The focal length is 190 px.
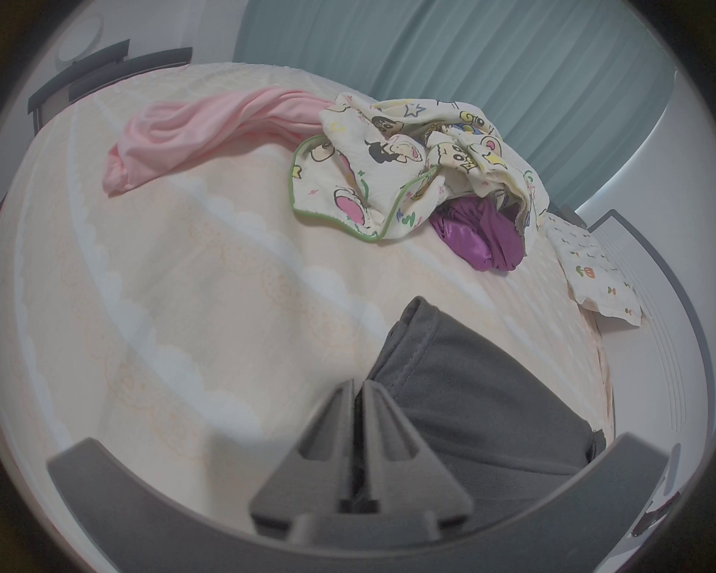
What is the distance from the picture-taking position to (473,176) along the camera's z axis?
0.424 feet

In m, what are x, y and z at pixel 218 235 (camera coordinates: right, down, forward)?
(-0.076, -0.028, 0.091)

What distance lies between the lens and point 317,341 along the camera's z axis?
8.9 cm

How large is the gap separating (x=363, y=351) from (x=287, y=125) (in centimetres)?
19.9

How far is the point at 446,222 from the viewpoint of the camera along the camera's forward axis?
0.581ft

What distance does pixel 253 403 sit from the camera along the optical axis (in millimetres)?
65

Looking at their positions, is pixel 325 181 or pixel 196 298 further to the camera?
pixel 325 181

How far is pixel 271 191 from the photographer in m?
0.122

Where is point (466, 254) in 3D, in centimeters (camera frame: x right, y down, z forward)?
(10.8, -3.1, 17.5)

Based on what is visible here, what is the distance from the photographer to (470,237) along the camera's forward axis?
16.9cm

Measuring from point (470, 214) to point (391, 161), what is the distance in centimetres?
9.1

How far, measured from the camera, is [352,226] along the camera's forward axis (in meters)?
0.130

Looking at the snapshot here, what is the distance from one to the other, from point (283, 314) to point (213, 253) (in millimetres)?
50

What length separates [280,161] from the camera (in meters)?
0.144

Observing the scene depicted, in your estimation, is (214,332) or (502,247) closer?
(214,332)

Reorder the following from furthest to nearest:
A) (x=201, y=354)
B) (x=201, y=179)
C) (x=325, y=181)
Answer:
1. (x=325, y=181)
2. (x=201, y=179)
3. (x=201, y=354)

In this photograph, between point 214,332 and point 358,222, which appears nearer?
point 214,332

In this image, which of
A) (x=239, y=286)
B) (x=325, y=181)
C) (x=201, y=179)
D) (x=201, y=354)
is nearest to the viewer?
(x=201, y=354)

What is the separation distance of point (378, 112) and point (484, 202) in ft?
0.486

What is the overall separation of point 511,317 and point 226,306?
0.240 metres

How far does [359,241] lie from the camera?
0.436ft

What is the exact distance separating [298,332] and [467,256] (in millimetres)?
170

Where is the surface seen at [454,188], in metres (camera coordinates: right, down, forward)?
(0.086, -0.088, 0.151)
